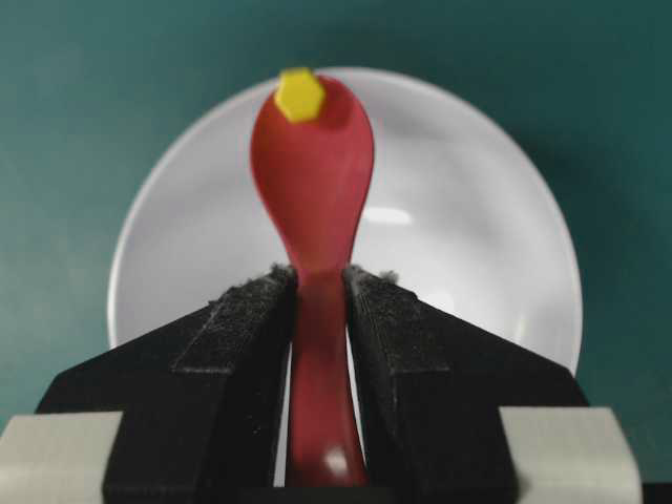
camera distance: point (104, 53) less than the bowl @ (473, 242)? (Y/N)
N.
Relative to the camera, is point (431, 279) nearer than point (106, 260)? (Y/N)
Y.
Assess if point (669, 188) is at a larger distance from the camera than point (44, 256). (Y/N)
N.
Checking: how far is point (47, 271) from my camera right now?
31.2 cm.
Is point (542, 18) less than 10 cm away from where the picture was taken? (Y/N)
N.
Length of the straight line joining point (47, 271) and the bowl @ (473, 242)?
19.3 cm.
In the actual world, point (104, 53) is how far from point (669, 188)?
25.2 cm.
